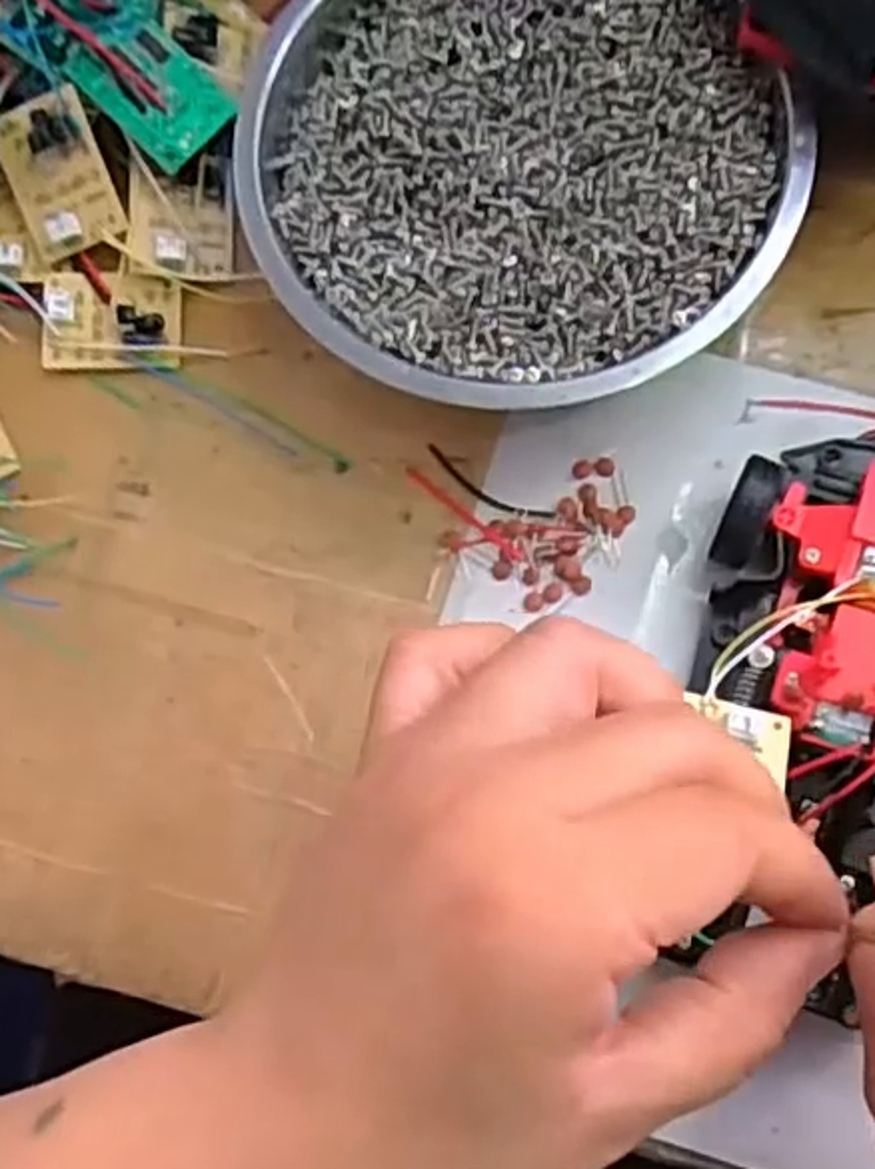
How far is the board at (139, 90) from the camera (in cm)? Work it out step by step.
Edge pixels: (83, 30), (203, 152)
Physical size ≈ 4.9 cm
Size in pixels = √((203 - 83)² + (152 - 30)²) = 171 px
Focal length ≈ 1130 px
Distance from the camera = focal length · physical size / size in pixels = 1130 · 4.9 / 171 = 32.4 cm
